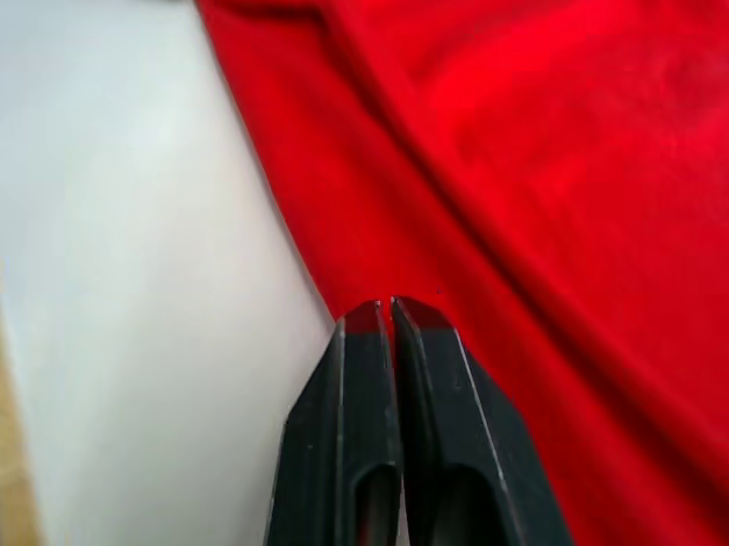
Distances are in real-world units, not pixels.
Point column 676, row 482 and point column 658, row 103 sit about 15 cm from each other.
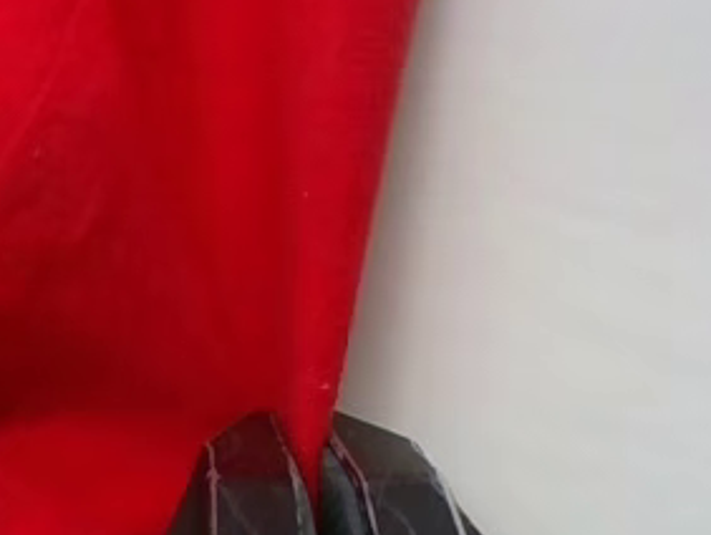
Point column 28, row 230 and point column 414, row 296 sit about 4 cm from each other.
